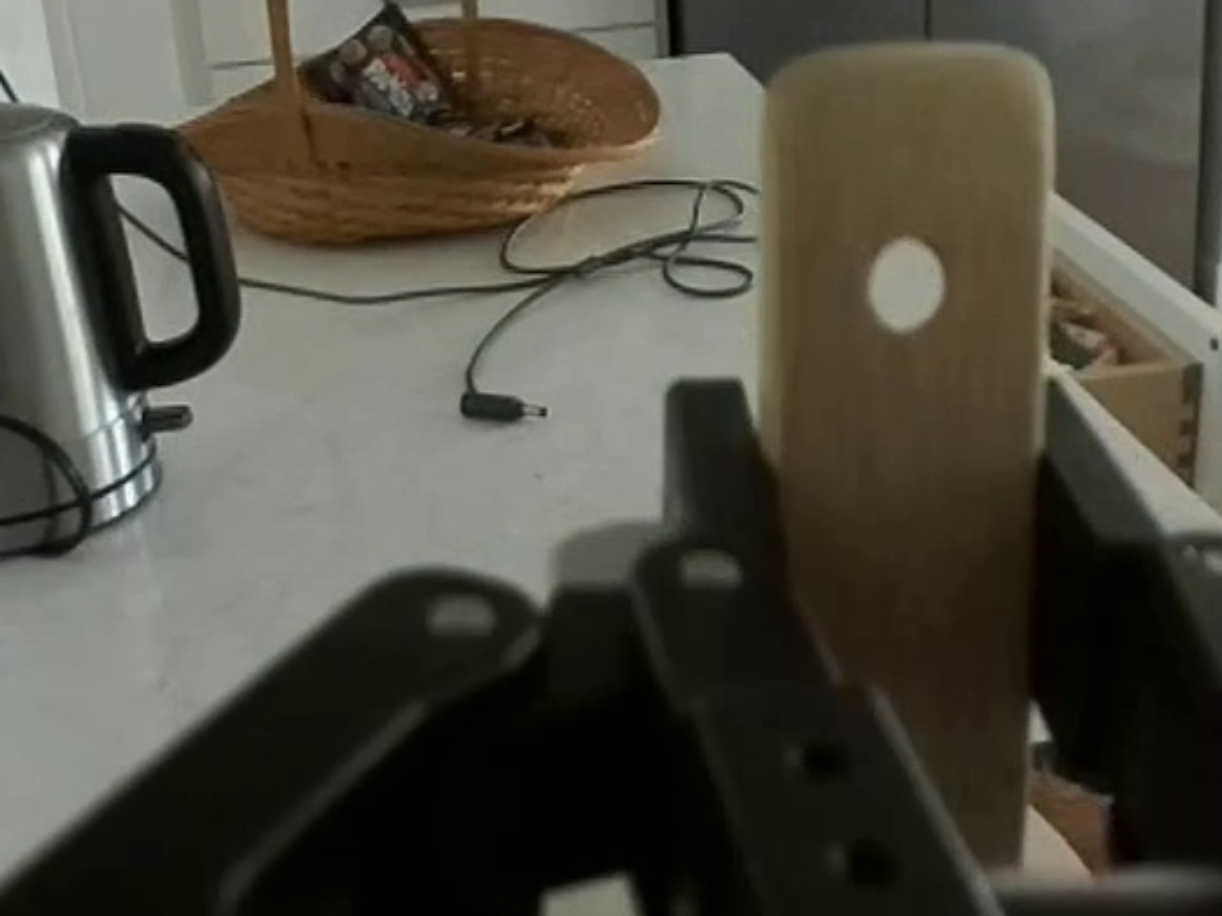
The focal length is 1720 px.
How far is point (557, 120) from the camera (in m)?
1.272
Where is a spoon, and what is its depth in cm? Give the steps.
Pixel: (910, 466)
Opposite edges: (759, 445), (1037, 458)
Apparent size = √((1037 − 759)² + (458 − 445)²) = 278 px
Physical size ≈ 2.3 cm
Distance = focal length × physical size / apparent size = 1720 × 2.3 / 278 = 14.2 cm
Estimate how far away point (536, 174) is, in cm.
114.9
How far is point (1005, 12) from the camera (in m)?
2.842
